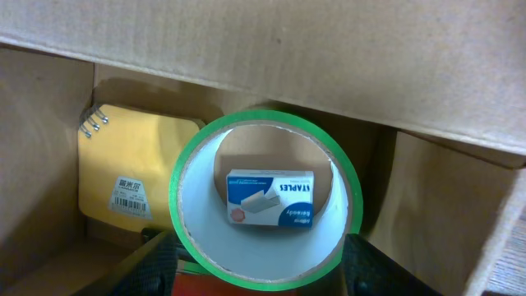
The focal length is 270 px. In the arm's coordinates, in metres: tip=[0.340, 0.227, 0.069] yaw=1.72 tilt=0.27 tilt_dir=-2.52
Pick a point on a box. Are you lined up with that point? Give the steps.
Box: pixel (269, 201)
Spot straight below the gripper: (274, 186)
Offset right in the image ≈ -0.003 m
Offset up in the image ≈ -0.010 m
Image right, in the arm's axes = (cos(yaw), sin(yaw)) = (cos(1.72), sin(1.72)) = (-0.149, 0.989)
Image up, in the arm's axes = (-sin(yaw), cos(yaw)) = (-0.989, -0.149)
Move = offset right × image right + offset up × image up = -0.003 × (-0.149, 0.989) + (-0.010) × (-0.989, -0.149) = (0.010, -0.001) m
Goal = tip + move = (0.340, 0.227) + (0.010, -0.001) = (0.350, 0.226) m
Distance to move = √(0.010² + (-0.001)²) = 0.010 m
Lined up (within 0.02 m)? 0.010 < 0.02, so yes
